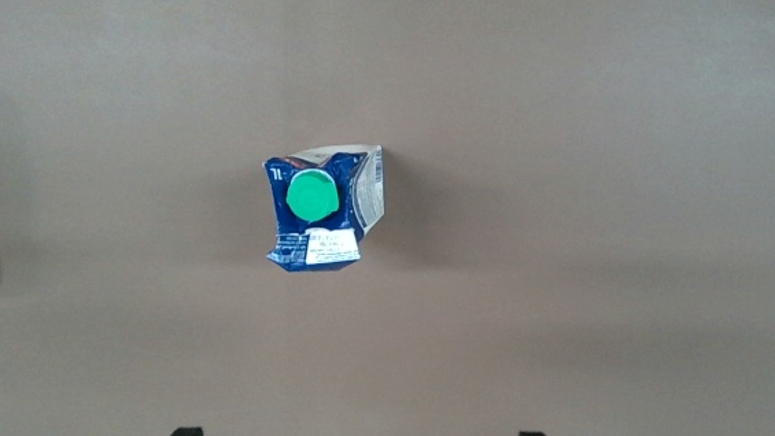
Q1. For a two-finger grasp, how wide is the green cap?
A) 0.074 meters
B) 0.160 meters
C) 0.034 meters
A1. C

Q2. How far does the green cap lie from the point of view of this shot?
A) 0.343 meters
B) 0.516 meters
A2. A

